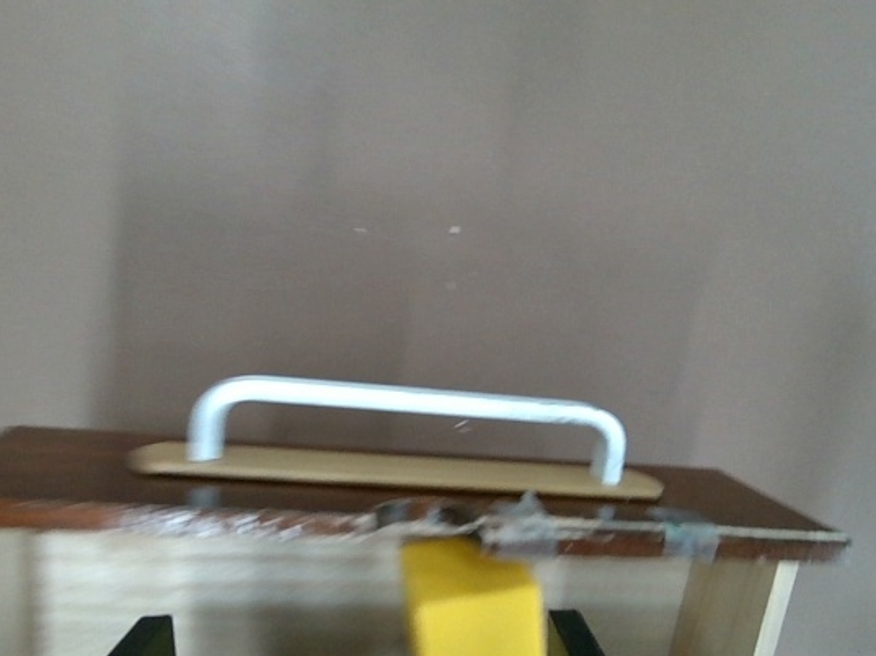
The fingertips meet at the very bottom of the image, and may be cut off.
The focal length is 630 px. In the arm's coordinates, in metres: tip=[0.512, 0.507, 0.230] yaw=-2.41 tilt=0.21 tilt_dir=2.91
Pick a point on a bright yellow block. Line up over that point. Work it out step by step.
Bright yellow block: at (475, 604)
Where the gripper would land: (354, 544)
Gap right in the image ≈ 0.037 m
Gap up in the image ≈ -0.019 m
Image right, in the arm's axes = (cos(yaw), sin(yaw)) = (cos(-2.41), sin(-2.41)) = (-0.744, -0.668)
Image up, in the arm's axes = (-sin(yaw), cos(yaw)) = (0.668, -0.744)
Move = gap right × image right + gap up × image up = 0.037 × (-0.744, -0.668) + (-0.019) × (0.668, -0.744) = (-0.040, -0.011) m
Goal = tip + move = (0.512, 0.507) + (-0.040, -0.011) = (0.472, 0.496) m
Distance to move = √((-0.040)² + (-0.011)²) = 0.041 m
Lined up to begin with (within 0.02 m)? 0.041 ≥ 0.02, so no
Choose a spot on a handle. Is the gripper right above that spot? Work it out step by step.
Handle: at (211, 412)
Where the gripper would land: (354, 544)
Gap right in the image ≈ -0.047 m
Gap up in the image ≈ 0.036 m
Image right, in the arm's axes = (cos(yaw), sin(yaw)) = (cos(-2.41), sin(-2.41)) = (-0.744, -0.668)
Image up, in the arm's axes = (-sin(yaw), cos(yaw)) = (0.668, -0.744)
Move = gap right × image right + gap up × image up = -0.047 × (-0.744, -0.668) + 0.036 × (0.668, -0.744) = (0.059, 0.005) m
Goal = tip + move = (0.512, 0.507) + (0.059, 0.005) = (0.571, 0.512) m
Distance to move = √(0.059² + 0.005²) = 0.059 m
Lined up (within 0.02 m)? 0.059 ≥ 0.02, so no
